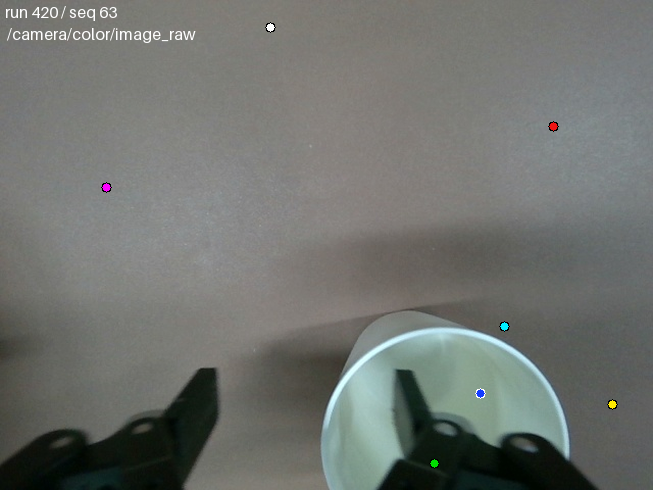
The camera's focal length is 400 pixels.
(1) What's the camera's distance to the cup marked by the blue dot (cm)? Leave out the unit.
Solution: 19
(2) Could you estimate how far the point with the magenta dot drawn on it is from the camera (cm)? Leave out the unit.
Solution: 21
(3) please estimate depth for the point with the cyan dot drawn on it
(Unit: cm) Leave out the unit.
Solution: 20
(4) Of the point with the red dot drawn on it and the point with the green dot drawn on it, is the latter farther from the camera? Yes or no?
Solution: no
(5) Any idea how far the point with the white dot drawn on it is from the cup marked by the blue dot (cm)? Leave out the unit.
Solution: 21
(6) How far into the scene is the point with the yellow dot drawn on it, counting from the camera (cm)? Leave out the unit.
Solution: 20
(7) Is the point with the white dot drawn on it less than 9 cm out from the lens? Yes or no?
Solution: no
